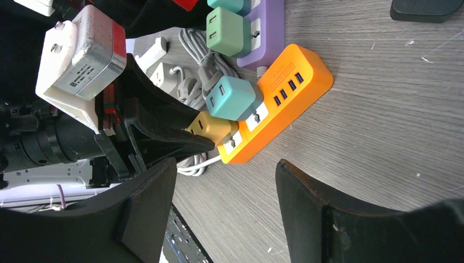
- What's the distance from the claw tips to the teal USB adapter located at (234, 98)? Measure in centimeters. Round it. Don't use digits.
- Nine centimetres
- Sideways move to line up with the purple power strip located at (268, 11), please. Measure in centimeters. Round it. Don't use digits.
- Five centimetres right
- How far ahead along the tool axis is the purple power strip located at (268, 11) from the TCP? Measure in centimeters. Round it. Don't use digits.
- Eighteen centimetres
